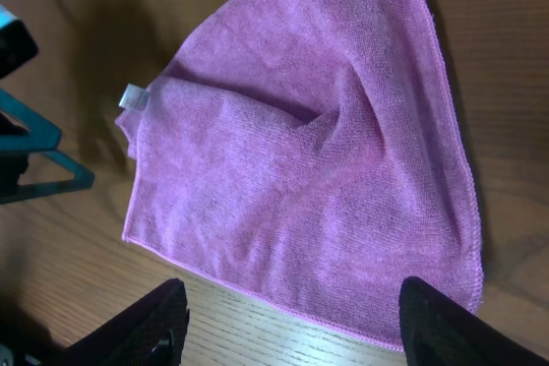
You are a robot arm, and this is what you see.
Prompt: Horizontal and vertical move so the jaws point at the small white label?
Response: Shift 12.8 cm to the left and 2.2 cm up.

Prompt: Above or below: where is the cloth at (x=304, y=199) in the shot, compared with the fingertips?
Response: The cloth at (x=304, y=199) appears above the fingertips in the shot.

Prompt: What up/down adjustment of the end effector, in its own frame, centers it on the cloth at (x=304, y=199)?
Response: The up/down offset of the cloth at (x=304, y=199) from the tool axis, in the tool frame, is 3.9 cm down.

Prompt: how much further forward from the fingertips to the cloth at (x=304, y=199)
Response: 13.8 cm or so.

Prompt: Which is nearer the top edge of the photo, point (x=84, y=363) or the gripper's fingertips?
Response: The gripper's fingertips are closer to the top edge than point (x=84, y=363).

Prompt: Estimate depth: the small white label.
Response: Its depth is about 27.0 cm.

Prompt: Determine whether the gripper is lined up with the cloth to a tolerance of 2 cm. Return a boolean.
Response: False

